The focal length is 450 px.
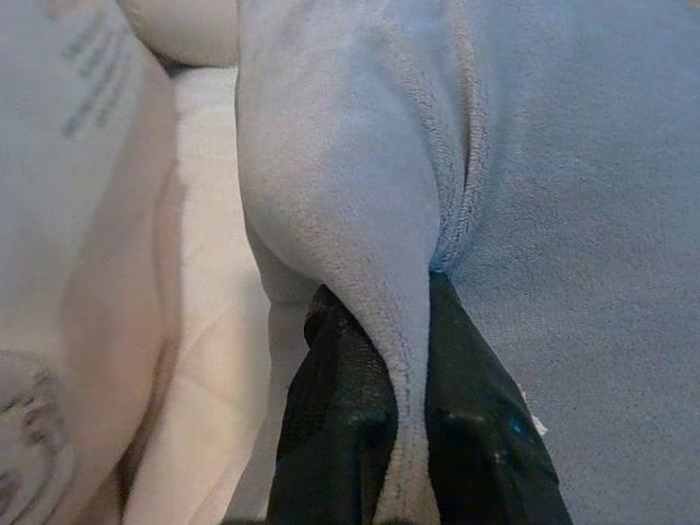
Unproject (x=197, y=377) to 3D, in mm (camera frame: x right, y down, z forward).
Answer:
(-116, 86, 335)

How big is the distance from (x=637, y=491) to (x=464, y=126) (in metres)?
0.080

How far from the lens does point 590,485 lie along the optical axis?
0.264ft

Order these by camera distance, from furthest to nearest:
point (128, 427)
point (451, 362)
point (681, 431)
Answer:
point (128, 427) > point (681, 431) > point (451, 362)

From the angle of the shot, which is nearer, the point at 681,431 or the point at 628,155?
the point at 681,431

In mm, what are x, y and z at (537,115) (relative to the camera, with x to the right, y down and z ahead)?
(46, -37, 110)

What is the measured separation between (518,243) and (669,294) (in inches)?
1.34

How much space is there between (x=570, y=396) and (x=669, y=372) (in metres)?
0.022

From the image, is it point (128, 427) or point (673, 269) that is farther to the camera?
point (128, 427)

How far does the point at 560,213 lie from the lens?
0.345 feet

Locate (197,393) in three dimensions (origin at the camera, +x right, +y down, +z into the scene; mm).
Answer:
(-113, 94, 325)

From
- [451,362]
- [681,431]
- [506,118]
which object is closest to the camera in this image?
[451,362]

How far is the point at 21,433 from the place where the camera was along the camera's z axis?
0.198 meters

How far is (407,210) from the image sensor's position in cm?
7.6

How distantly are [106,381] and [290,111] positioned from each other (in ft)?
0.866

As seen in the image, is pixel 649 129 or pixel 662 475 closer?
pixel 662 475

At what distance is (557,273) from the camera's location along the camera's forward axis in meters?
0.101

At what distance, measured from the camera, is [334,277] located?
67mm

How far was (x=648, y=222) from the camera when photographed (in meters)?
0.106

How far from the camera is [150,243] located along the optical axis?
0.445m

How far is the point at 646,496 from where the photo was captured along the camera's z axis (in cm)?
8.0

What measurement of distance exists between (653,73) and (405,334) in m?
0.112
